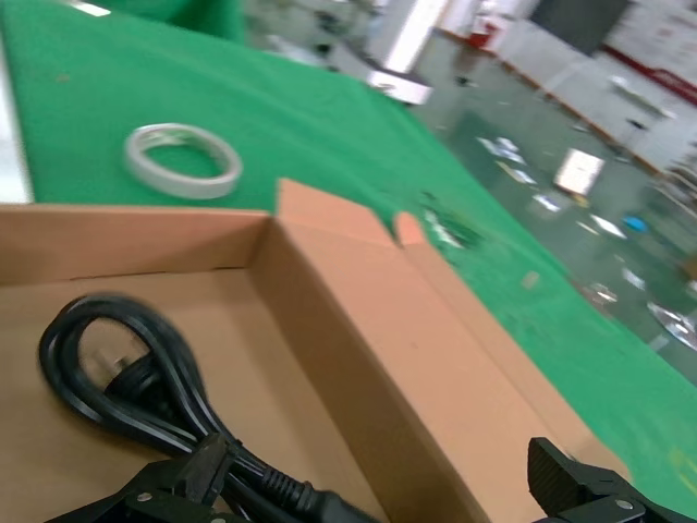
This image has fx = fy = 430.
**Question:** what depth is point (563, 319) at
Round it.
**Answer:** 49 cm

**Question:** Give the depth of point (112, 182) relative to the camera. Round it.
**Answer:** 32 cm

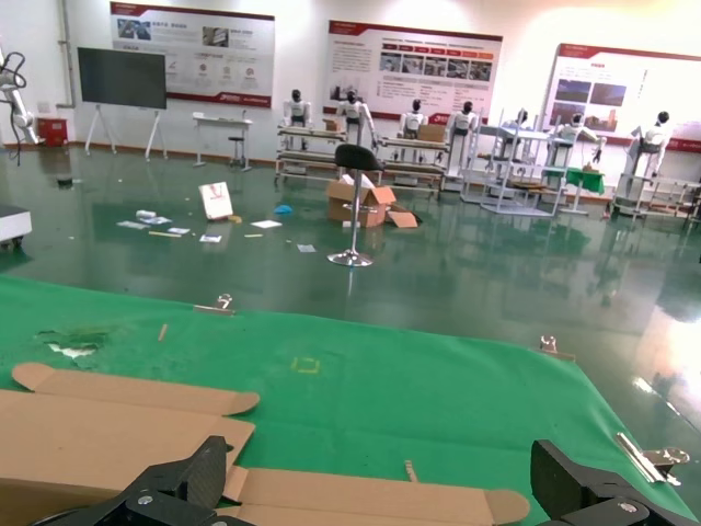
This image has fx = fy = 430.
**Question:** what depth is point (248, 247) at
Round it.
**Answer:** 337 cm

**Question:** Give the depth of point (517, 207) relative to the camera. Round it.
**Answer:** 490 cm

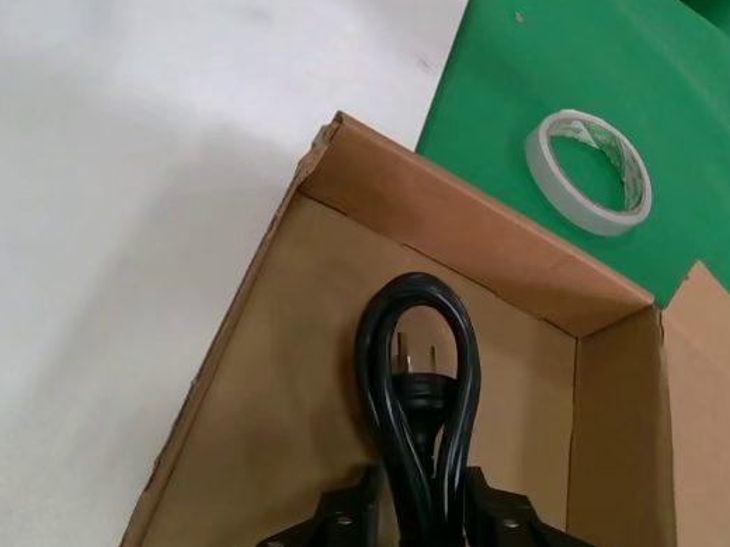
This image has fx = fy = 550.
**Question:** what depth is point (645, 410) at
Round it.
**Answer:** 24 cm

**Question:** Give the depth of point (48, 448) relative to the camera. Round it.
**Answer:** 18 cm

